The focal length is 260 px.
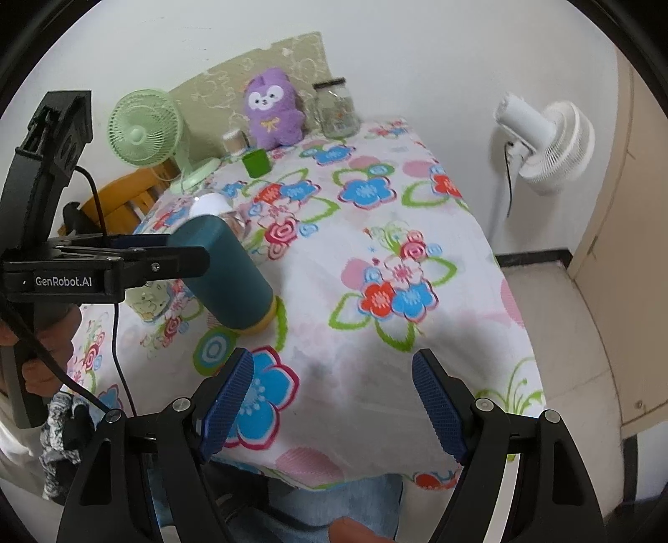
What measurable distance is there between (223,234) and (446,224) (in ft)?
0.755

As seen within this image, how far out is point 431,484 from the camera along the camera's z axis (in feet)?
0.600

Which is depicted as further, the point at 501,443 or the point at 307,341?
the point at 307,341

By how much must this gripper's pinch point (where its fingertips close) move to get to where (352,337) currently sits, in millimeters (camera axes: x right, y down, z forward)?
(16, 7, 79)

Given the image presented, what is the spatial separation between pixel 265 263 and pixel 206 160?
580 mm

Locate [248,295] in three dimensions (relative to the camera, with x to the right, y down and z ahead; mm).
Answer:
(-69, 8, 204)

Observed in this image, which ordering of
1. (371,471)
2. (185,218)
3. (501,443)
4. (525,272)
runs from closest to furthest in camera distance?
(501,443) → (371,471) → (185,218) → (525,272)

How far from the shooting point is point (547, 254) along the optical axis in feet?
3.072

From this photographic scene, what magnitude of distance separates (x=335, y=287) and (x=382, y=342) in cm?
7.4

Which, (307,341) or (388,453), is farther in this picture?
(307,341)

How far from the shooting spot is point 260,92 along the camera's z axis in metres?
0.481

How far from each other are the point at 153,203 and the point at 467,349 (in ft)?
3.333

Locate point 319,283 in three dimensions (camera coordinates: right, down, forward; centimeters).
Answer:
(-1.3, -0.1, 25.3)

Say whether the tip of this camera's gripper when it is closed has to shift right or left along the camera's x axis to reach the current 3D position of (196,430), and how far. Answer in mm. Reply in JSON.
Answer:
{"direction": "left", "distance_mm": 44}

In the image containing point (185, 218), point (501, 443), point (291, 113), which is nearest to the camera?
point (501, 443)

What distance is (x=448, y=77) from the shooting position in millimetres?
466

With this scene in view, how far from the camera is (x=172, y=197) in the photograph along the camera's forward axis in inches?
22.51

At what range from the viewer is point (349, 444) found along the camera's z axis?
0.154 m

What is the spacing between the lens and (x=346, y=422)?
0.165 meters

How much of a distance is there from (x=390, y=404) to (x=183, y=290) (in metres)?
0.286

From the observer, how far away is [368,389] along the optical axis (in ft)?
0.581

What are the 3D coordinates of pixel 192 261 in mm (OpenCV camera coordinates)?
(-85, -14, 139)

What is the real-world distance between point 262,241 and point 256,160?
23.0 centimetres

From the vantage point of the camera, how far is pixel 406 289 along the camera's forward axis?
224 millimetres

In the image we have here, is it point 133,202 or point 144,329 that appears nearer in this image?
point 144,329

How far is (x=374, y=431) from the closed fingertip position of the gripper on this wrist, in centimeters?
7.6

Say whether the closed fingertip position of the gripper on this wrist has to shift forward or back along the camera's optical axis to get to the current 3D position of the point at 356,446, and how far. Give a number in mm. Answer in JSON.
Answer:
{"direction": "forward", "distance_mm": 23}
